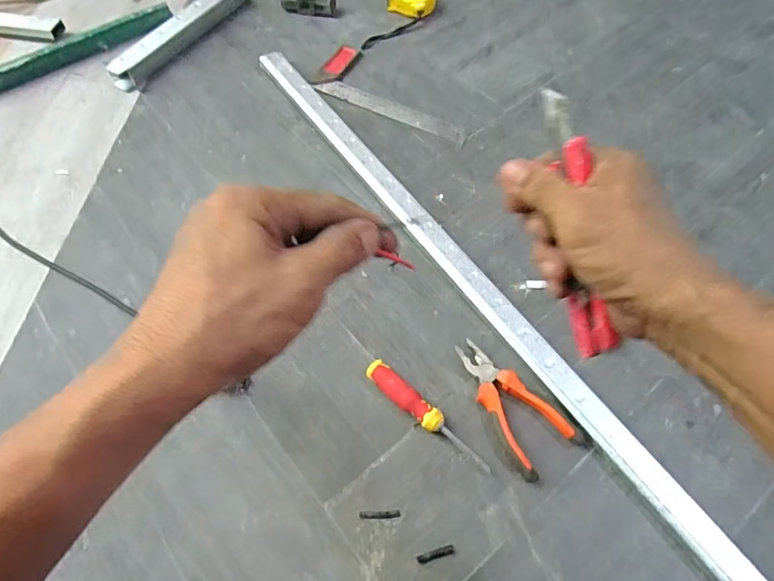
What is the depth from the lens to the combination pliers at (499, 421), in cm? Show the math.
Edges: (466, 338), (582, 446)
Real span across the view ~ 18.9 cm
Span in pixels = sqrt((582 - 466)**2 + (446 - 338)**2) = 158 px
Focal length ~ 500 px
Distance from the camera = focal length * real span / span in pixels = 500 * 18.9 / 158 = 59.8 cm
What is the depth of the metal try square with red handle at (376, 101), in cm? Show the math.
Edges: (314, 83), (464, 140)
Real span across the view ~ 28.4 cm
Span in pixels = sqrt((464 - 314)**2 + (140 - 83)**2) = 160 px
Distance from the camera = focal length * real span / span in pixels = 500 * 28.4 / 160 = 88.8 cm
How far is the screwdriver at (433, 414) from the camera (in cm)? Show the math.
Edges: (369, 365), (491, 472)
Real span across the view ~ 19.1 cm
Span in pixels = sqrt((491 - 369)**2 + (472 - 365)**2) = 162 px
Distance from the camera = focal length * real span / span in pixels = 500 * 19.1 / 162 = 59.0 cm
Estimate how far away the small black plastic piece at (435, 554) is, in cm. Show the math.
Edges: (416, 561), (455, 548)
Real span across the view ~ 4.3 cm
Span in pixels = sqrt((455 - 416)**2 + (561 - 548)**2) = 41 px
Distance from the camera = focal length * real span / span in pixels = 500 * 4.3 / 41 = 52.4 cm
